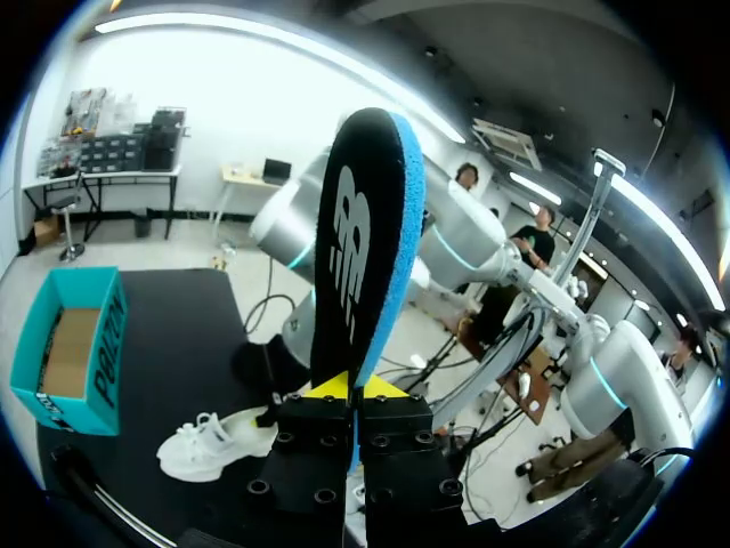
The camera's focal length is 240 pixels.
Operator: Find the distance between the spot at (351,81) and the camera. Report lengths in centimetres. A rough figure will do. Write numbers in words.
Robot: Two hundred thirty-nine centimetres
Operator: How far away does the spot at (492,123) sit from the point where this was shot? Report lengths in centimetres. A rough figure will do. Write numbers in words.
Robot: Two hundred forty-two centimetres
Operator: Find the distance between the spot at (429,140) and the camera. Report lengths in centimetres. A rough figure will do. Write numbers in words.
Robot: Three hundred sixty-three centimetres
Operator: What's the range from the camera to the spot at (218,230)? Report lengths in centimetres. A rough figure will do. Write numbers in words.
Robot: Two hundred sixty centimetres
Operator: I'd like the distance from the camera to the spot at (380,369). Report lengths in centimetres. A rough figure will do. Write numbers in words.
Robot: One hundred seventy-seven centimetres
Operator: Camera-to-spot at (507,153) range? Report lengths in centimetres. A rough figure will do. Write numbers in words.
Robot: Three hundred twelve centimetres
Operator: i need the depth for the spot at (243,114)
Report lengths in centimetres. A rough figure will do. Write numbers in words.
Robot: Two hundred three centimetres
